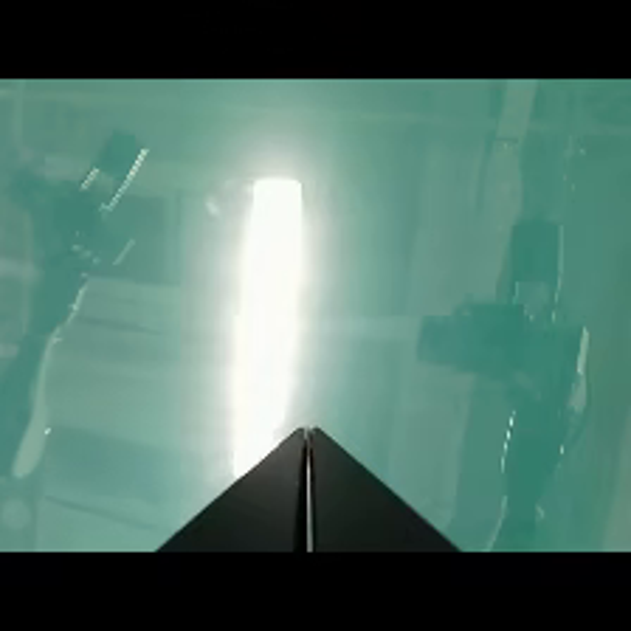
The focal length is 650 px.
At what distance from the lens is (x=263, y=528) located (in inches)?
4.38

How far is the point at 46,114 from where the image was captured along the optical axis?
0.37 m

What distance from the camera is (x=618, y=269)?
0.29 m

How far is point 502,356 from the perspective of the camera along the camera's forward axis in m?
0.31

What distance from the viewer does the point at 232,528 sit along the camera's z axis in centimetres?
11.1

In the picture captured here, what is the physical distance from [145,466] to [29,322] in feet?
0.37

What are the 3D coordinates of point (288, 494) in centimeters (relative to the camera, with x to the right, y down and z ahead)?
(0.3, 2.8, 12.7)

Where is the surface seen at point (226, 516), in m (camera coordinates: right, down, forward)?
(-0.008, 0.030, 0.116)

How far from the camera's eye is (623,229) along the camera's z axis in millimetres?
288

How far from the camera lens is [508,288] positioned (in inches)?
12.06

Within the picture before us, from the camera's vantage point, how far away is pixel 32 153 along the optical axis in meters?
0.38

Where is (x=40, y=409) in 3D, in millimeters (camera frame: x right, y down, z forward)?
(-144, 37, 398)

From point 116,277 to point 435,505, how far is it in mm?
216

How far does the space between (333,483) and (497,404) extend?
0.21 m

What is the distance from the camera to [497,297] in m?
0.31
